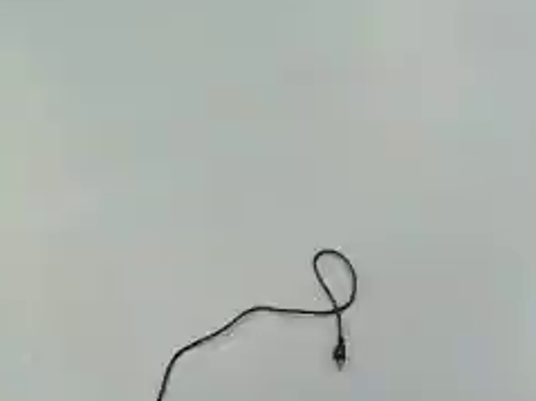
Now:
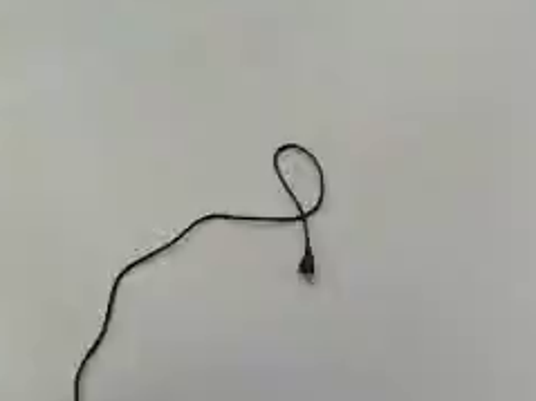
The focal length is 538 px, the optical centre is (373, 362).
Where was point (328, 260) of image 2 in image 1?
[358, 351]
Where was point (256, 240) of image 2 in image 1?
[295, 330]
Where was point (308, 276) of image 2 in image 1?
[340, 363]
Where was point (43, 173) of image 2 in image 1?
[116, 268]
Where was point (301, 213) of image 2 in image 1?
[335, 308]
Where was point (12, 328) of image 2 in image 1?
[76, 400]
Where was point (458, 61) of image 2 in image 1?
[473, 186]
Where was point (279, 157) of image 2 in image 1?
[317, 261]
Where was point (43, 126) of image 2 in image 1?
[119, 229]
